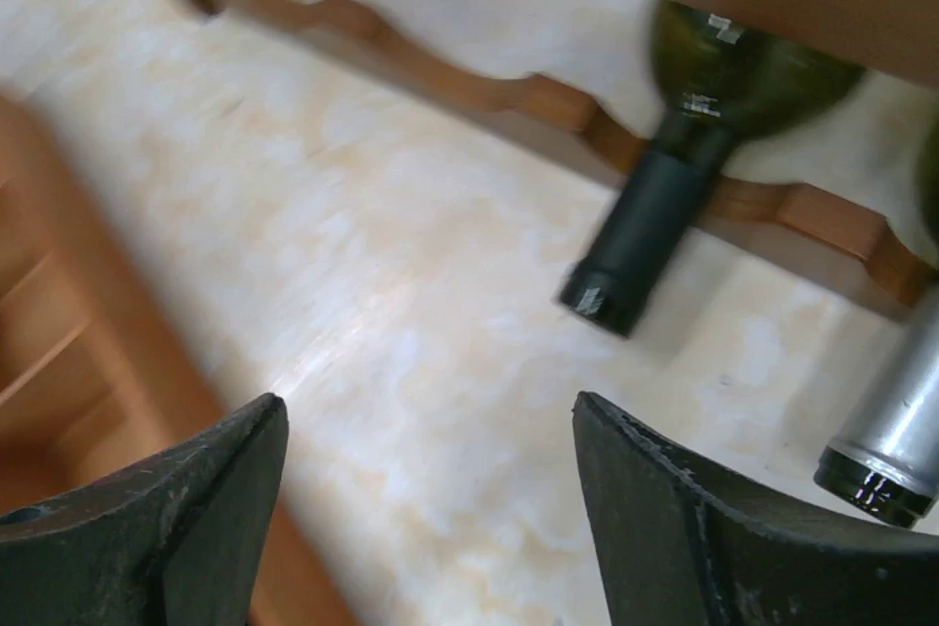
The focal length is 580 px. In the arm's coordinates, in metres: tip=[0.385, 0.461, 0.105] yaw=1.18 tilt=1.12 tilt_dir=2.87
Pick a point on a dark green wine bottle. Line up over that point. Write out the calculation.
Dark green wine bottle: at (748, 83)
Where the gripper would land: (484, 426)
Offset right in the image: about 0.094 m
Offset up in the image: about 0.100 m
Image right, in the arm's axes = (cos(yaw), sin(yaw)) = (cos(1.18), sin(1.18)) = (0.381, 0.925)
Image up, in the arm's axes = (-sin(yaw), cos(yaw)) = (-0.925, 0.381)
Move = offset right * image right + offset up * image up = 0.094 * (0.381, 0.925) + 0.100 * (-0.925, 0.381) = (-0.057, 0.125) m
Target = tip + move = (0.385, 0.461) + (-0.057, 0.125) = (0.328, 0.586) m
Length of the move = sqrt((-0.057)^2 + 0.125^2) = 0.137 m
Lined up to begin with (within 0.02 m)? 0.137 >= 0.02, so no
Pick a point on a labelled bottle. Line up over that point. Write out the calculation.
Labelled bottle: at (890, 459)
Where the gripper would land: (484, 426)
Offset right in the image: about 0.122 m
Offset up in the image: about -0.012 m
Image right, in the arm's axes = (cos(yaw), sin(yaw)) = (cos(1.18), sin(1.18)) = (0.381, 0.925)
Image up, in the arm's axes = (-sin(yaw), cos(yaw)) = (-0.925, 0.381)
Move = offset right * image right + offset up * image up = 0.122 * (0.381, 0.925) + (-0.012) * (-0.925, 0.381) = (0.058, 0.108) m
Target = tip + move = (0.385, 0.461) + (0.058, 0.108) = (0.443, 0.569) m
Length of the move = sqrt(0.058^2 + 0.108^2) = 0.123 m
Lined up to begin with (within 0.02 m)? 0.123 >= 0.02, so no
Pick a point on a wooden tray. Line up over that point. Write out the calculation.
Wooden tray: at (50, 382)
Where the gripper would land: (484, 426)
Offset right in the image: about -0.177 m
Offset up in the image: about 0.017 m
Image right, in the arm's axes = (cos(yaw), sin(yaw)) = (cos(1.18), sin(1.18)) = (0.381, 0.925)
Image up, in the arm's axes = (-sin(yaw), cos(yaw)) = (-0.925, 0.381)
Move = offset right * image right + offset up * image up = -0.177 * (0.381, 0.925) + 0.017 * (-0.925, 0.381) = (-0.083, -0.157) m
Target = tip + move = (0.385, 0.461) + (-0.083, -0.157) = (0.302, 0.304) m
Length of the move = sqrt((-0.083)^2 + (-0.157)^2) = 0.178 m
Lined up to begin with (within 0.02 m)? 0.178 >= 0.02, so no
